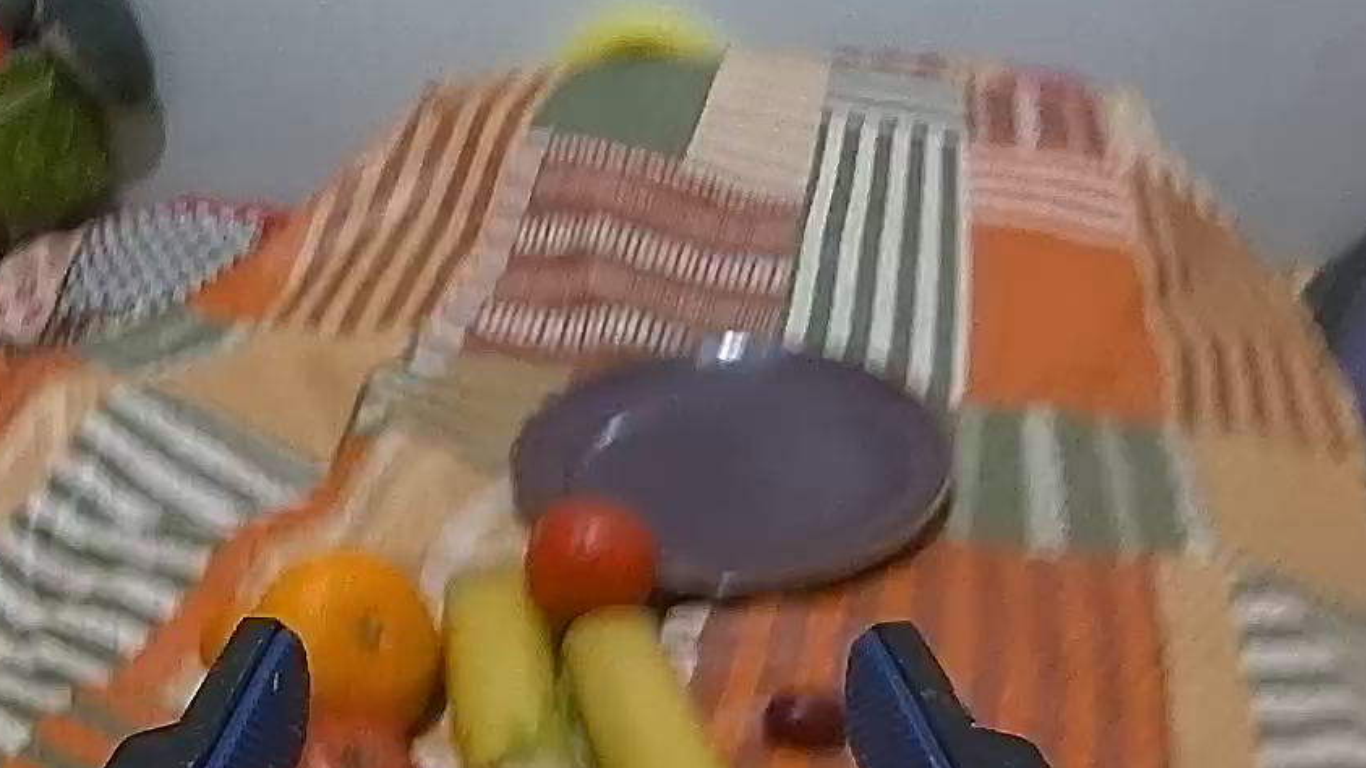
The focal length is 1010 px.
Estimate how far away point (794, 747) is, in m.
0.30
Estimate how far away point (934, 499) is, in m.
0.38
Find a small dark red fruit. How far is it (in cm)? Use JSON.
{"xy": [801, 718], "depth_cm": 29.6}
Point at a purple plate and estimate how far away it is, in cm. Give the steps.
Position in the image: (739, 464)
Endpoints: (513, 498), (954, 442)
Size in pixels = sqrt((954 - 513)**2 + (498 - 442)**2) = 445 px
Real size ~ 19.1 cm
Depth = focal length * real size / size in pixels = 1010 * 19.1 / 445 = 43.4 cm
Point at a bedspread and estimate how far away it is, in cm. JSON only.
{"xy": [1086, 618], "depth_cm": 32.9}
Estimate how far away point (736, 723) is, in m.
0.31
